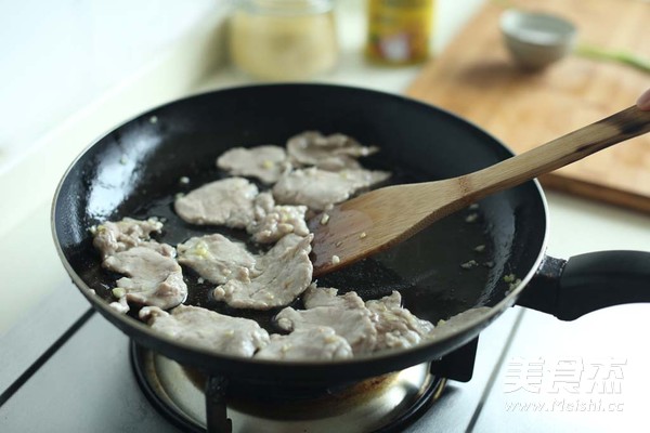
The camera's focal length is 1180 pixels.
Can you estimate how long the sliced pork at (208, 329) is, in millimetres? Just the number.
71
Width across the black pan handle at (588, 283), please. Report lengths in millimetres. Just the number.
30
